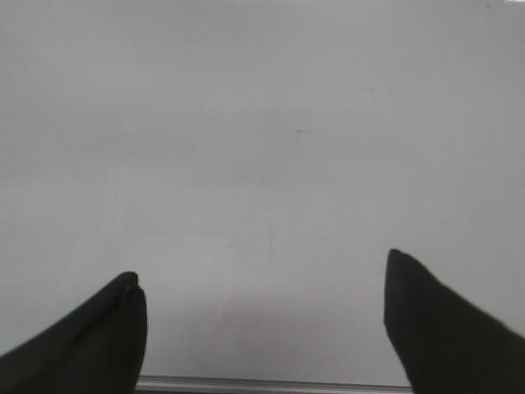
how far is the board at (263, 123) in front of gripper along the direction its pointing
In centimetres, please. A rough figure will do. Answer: 18 cm.
